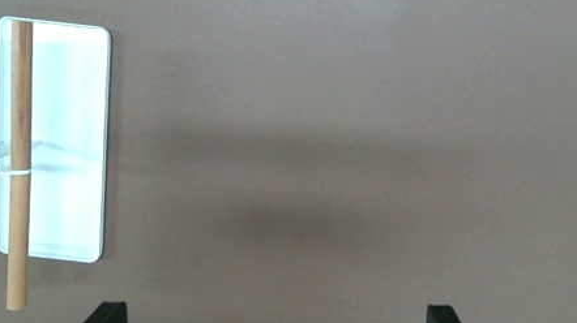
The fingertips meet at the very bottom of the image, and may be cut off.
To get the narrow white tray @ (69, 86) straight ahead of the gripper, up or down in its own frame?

Up

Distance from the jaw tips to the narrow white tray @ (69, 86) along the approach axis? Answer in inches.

Approx. 13.2 inches

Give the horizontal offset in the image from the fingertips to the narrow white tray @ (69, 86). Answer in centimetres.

22.6 centimetres left

